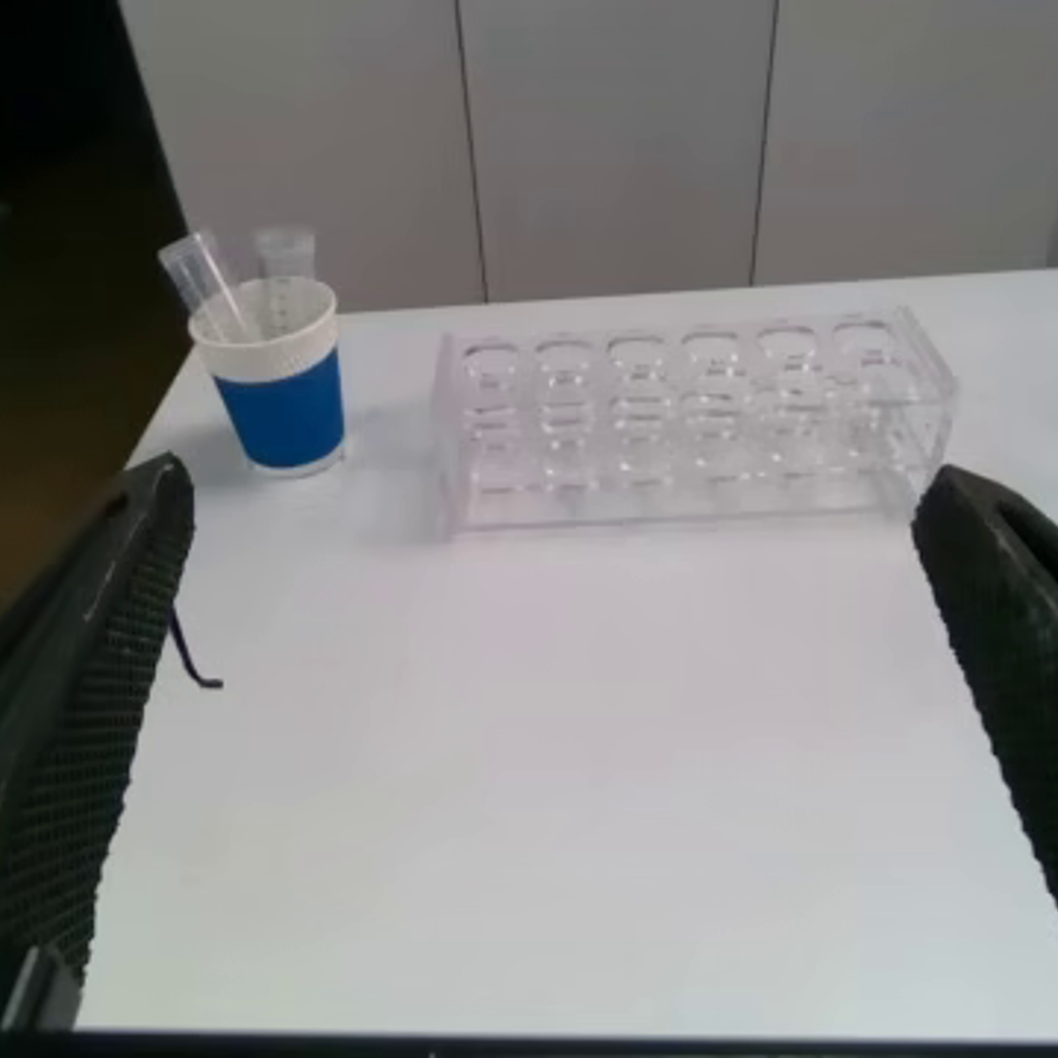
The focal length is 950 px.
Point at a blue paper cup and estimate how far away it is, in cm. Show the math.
Location: (277, 377)
Edges: (259, 280), (274, 470)
Apparent size = √((274 - 259)² + (470 - 280)²) = 191 px
Real size ≈ 10.3 cm
Distance from the camera = focal length × real size / apparent size = 950 × 10.3 / 191 = 51.2 cm
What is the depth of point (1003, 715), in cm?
9.8
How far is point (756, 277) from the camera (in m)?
1.401
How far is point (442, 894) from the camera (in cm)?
34.1
